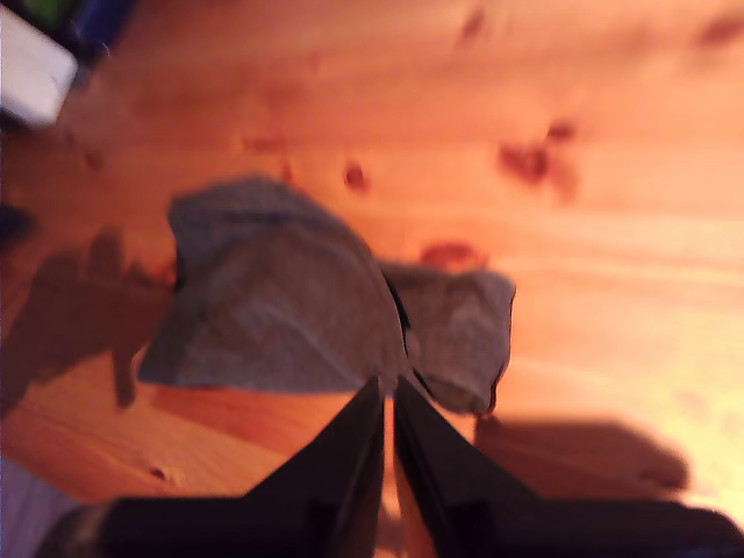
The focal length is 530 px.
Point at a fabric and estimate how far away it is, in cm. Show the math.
Location: (285, 307)
Endpoints: (321, 390), (337, 220)
Size in pixels = sqrt((337 - 321)^2 + (390 - 220)^2) = 171 px
Actual size: about 12.3 cm
Depth = focal length * actual size / size in pixels = 530 * 12.3 / 171 = 38.1 cm
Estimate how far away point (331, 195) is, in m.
0.417
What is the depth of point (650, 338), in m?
0.279
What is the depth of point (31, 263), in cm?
58.7
